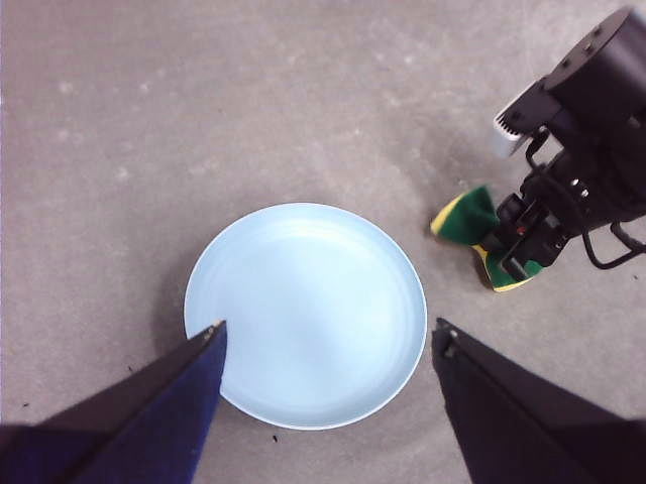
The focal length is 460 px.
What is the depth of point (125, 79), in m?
0.528
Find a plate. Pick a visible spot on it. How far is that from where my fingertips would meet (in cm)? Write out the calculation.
Where the fingertips would meet: pixel (330, 335), depth ~ 13.3 cm
Plate: pixel (317, 294), depth ~ 41.1 cm
Ahead = object depth - fingertip depth = 41.1 - 13.3 = 27.8 cm
Right of the fingertips ~ -1.2 cm
Down from the fingertips ~ 2.0 cm
Total distance = sqrt(ahead**2 + right**2 + down**2) = sqrt(27.8**2 + (-1.2)**2 + 2.0**2) = 27.9 cm
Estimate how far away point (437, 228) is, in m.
0.448
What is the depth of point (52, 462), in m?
0.062
